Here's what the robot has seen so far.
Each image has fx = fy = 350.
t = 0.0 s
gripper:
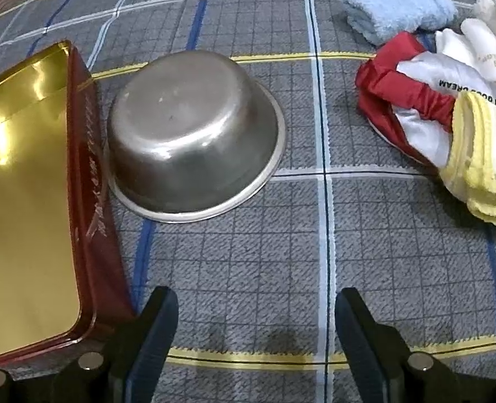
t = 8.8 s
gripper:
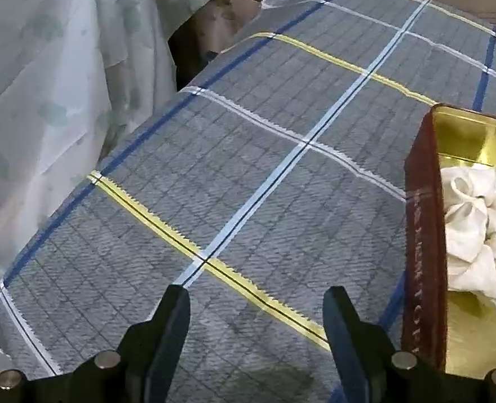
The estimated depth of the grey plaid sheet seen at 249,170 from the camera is 22.7 cm.
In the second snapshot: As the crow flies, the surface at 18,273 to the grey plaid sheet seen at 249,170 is 17.5 cm.
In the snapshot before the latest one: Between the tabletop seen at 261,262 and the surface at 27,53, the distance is 36.2 cm.
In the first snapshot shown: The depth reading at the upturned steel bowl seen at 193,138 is 18.1 cm.
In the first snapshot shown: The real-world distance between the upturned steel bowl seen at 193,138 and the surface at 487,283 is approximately 18.4 cm.
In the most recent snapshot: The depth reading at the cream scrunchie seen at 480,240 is 15.8 cm.
